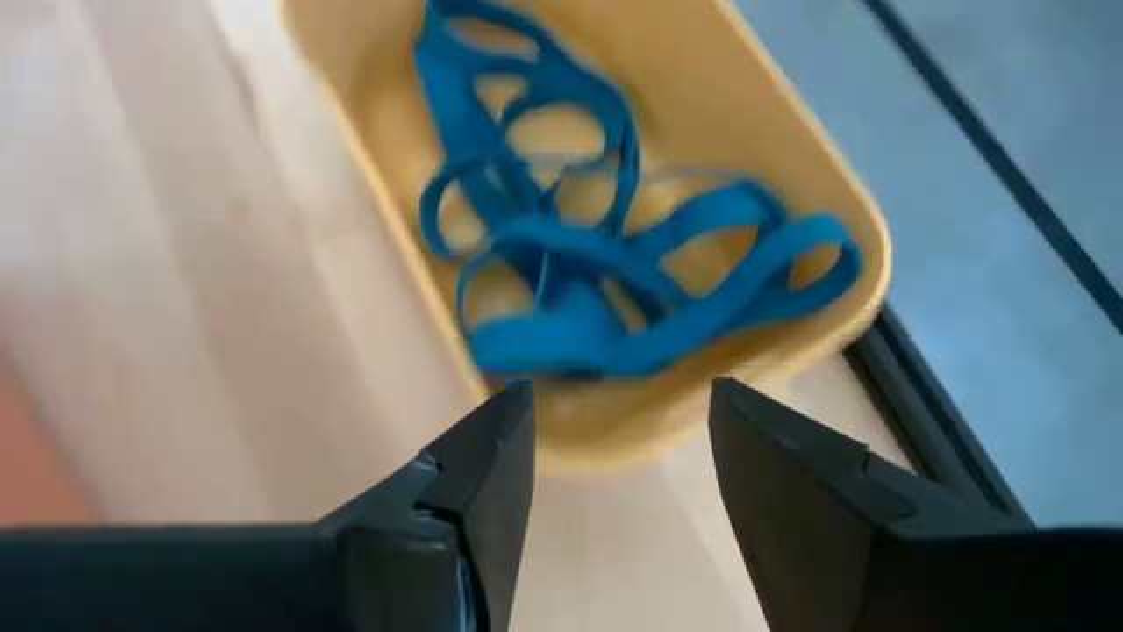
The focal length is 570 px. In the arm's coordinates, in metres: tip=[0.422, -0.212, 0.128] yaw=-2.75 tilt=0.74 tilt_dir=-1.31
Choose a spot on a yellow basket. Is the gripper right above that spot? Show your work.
Yellow basket: at (723, 116)
Spot straight below the gripper: (578, 449)
Offset right in the picture ≈ 0.061 m
Offset up in the picture ≈ 0.130 m
Picture right, in the arm's axes = (cos(yaw), sin(yaw)) = (cos(-2.75), sin(-2.75)) = (-0.924, -0.382)
Picture up, in the arm's axes = (-sin(yaw), cos(yaw)) = (0.382, -0.924)
Move = offset right * picture right + offset up * picture up = 0.061 * (-0.924, -0.382) + 0.130 * (0.382, -0.924) = (-0.007, -0.143) m
Target = tip + move = (0.422, -0.212) + (-0.007, -0.143) = (0.415, -0.355) m
Distance to move = sqrt((-0.007)^2 + (-0.143)^2) = 0.143 m
Lined up (within 0.02 m)? 0.143 >= 0.02, so no
